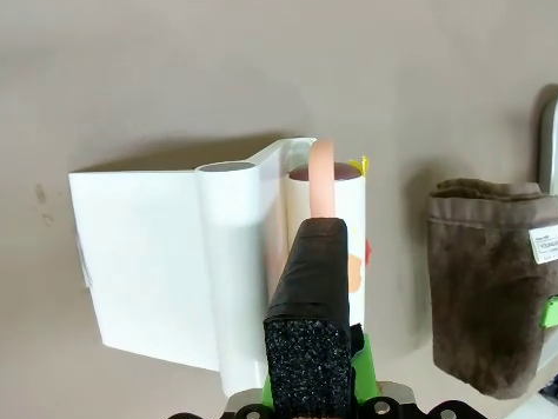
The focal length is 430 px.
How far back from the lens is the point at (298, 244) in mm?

138 mm.

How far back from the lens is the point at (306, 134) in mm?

271 mm.

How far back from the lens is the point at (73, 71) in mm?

199 mm.

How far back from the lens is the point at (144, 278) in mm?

204 mm.

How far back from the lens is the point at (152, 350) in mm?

217 mm.

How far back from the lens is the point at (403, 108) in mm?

303 mm.

